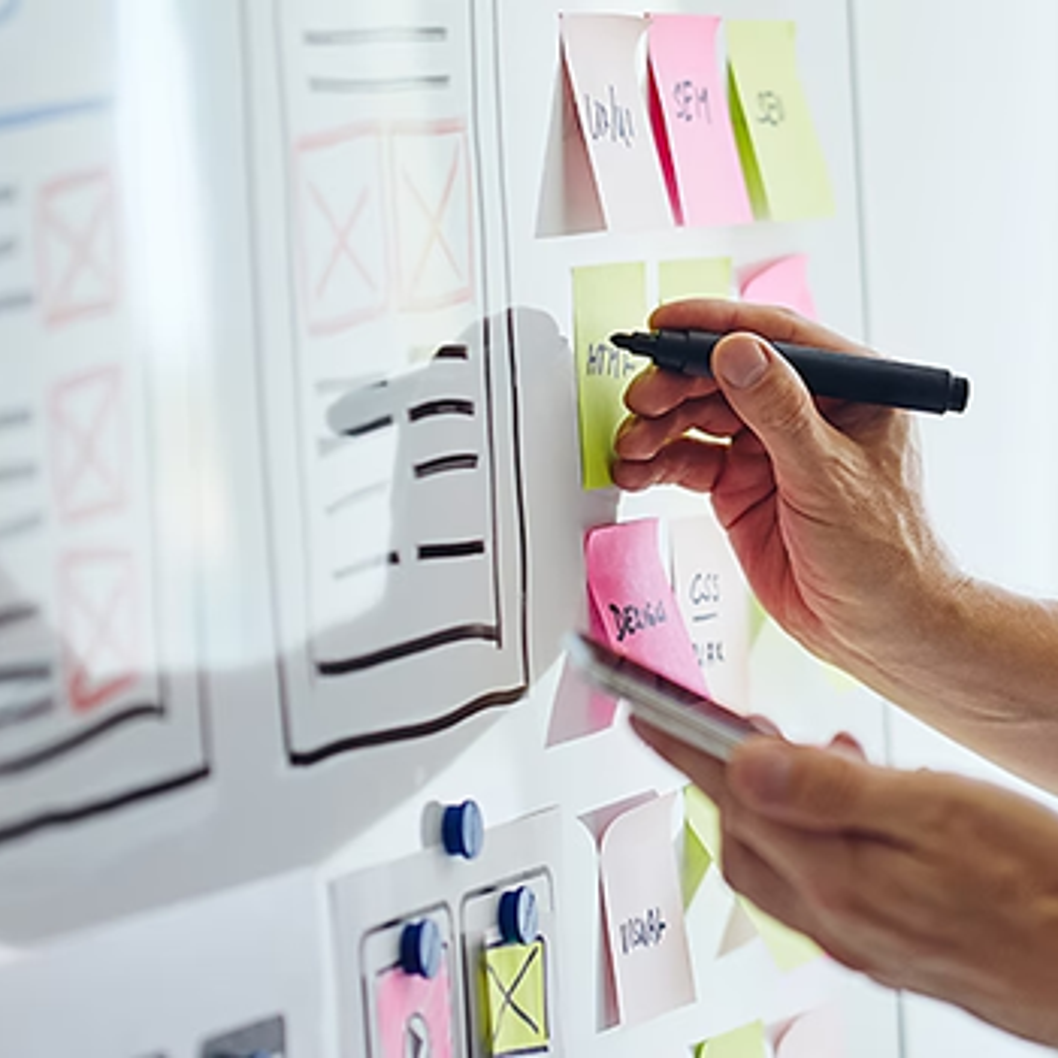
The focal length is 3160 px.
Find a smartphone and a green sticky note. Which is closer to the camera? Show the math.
Smartphone: pixel (660, 699), depth ≈ 93.7 cm
Green sticky note: pixel (603, 358), depth ≈ 111.8 cm
Comparison: 93.7 < 111.8
Closer to the camera: smartphone
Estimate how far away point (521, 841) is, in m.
1.089
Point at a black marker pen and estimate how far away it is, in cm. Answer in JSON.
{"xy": [817, 370], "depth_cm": 111.6}
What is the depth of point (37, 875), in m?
0.930
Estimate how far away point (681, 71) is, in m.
1.143
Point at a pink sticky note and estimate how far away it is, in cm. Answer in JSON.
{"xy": [645, 914], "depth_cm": 114.5}
